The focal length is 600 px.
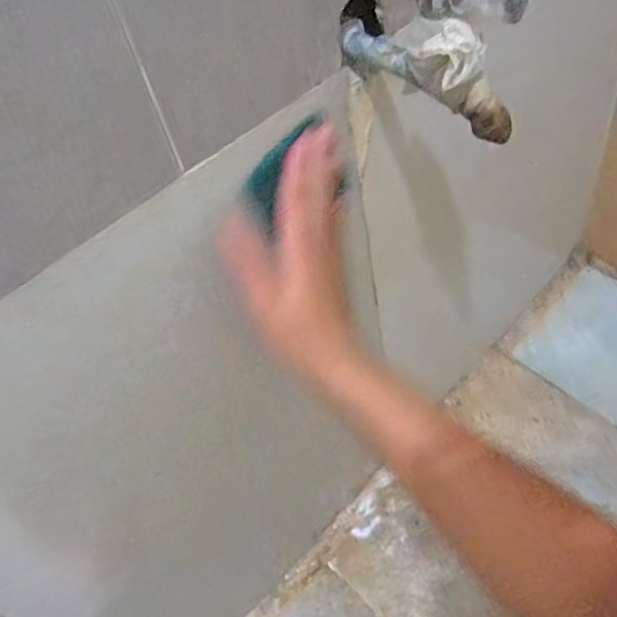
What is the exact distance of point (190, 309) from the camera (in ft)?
1.30

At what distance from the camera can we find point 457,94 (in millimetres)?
334

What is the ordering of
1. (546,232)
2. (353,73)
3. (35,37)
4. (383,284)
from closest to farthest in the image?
(35,37), (353,73), (383,284), (546,232)

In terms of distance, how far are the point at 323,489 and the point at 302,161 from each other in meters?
0.53

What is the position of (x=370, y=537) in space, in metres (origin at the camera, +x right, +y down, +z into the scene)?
(0.081, 0.293, 0.771)

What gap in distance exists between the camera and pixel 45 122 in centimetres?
27.3

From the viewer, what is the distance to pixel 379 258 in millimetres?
549

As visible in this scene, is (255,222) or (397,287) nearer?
(255,222)

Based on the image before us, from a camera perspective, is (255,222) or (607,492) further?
(607,492)

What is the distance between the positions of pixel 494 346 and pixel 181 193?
0.66m

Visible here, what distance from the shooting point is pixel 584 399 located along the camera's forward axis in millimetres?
835

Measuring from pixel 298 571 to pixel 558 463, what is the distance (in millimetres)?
365

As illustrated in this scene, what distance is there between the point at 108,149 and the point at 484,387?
683 mm

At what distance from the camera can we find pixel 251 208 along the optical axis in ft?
1.21

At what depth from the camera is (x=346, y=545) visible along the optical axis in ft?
2.53

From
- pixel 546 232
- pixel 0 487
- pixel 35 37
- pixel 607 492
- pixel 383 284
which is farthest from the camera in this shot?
pixel 546 232

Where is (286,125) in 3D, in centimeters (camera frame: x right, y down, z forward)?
(-1.4, -11.5, 37.3)

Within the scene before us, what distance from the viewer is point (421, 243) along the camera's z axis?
0.59 m

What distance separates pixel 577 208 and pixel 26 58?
2.746ft

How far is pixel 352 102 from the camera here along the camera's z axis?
1.352 feet

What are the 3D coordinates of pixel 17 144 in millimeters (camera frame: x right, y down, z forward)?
(-129, -73, 269)

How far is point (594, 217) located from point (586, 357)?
8.40 inches

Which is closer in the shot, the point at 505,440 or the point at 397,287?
the point at 397,287
